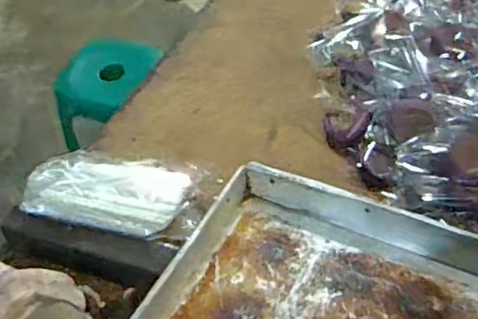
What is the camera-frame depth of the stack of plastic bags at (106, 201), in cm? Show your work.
Opposite edges: (28, 176), (183, 208)
True size across the view: about 24.0 cm
Apparent size = sqrt((183 - 28)^2 + (208 - 176)^2) = 158 px
Focal length: about 560 px
Depth = focal length * true size / apparent size = 560 * 24.0 / 158 = 85.1 cm
